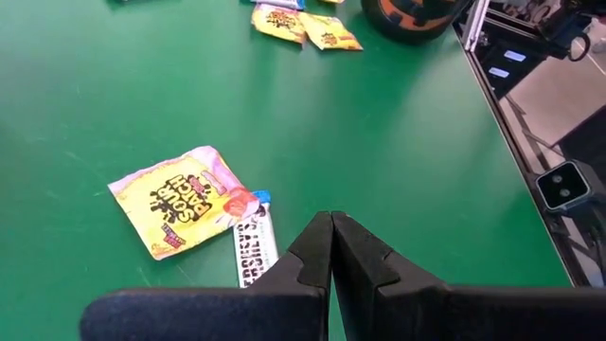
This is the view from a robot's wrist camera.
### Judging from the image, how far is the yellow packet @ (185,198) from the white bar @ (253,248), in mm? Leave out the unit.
60

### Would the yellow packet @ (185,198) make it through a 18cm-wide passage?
yes

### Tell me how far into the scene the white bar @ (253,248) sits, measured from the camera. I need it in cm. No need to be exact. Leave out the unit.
21

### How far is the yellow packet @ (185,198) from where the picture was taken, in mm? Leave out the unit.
216

